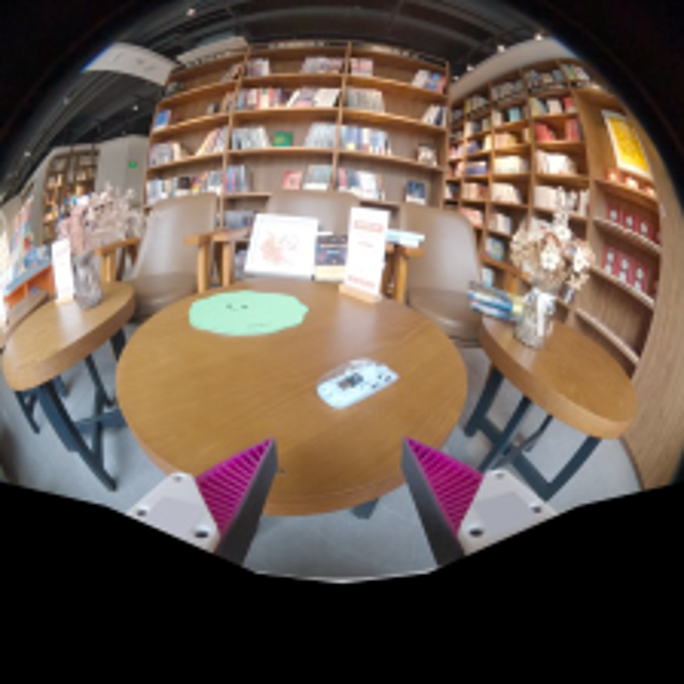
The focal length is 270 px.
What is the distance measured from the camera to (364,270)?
24.61 inches

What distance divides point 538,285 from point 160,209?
1.664 meters

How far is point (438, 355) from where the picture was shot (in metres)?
0.438

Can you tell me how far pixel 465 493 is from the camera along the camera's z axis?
87 mm

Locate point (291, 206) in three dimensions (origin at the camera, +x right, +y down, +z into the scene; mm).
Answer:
(-246, -655, 1168)

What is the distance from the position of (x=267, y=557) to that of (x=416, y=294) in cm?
108.1

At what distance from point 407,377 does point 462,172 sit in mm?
4175

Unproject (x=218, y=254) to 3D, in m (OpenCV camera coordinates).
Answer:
(-0.650, -0.452, 1.247)

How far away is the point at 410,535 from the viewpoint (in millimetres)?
595

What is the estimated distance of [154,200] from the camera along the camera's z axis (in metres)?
1.710

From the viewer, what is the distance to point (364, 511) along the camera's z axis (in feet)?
2.047

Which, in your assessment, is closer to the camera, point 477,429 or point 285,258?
point 477,429

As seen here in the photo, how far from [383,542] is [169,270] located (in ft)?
4.775

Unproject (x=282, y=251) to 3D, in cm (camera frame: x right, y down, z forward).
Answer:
(-26.2, -39.1, 111.0)

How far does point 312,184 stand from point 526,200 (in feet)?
7.473

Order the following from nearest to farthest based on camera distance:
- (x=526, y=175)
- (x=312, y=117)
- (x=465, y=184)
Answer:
(x=312, y=117)
(x=526, y=175)
(x=465, y=184)

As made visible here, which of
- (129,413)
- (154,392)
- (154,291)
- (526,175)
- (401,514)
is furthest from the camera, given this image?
(526,175)

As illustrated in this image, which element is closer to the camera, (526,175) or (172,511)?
(172,511)

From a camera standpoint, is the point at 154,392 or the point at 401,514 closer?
the point at 154,392

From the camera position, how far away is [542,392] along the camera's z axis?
1.278ft

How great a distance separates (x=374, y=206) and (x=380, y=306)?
6.234ft

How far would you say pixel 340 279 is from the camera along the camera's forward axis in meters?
1.110

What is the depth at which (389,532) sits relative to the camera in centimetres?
60.8
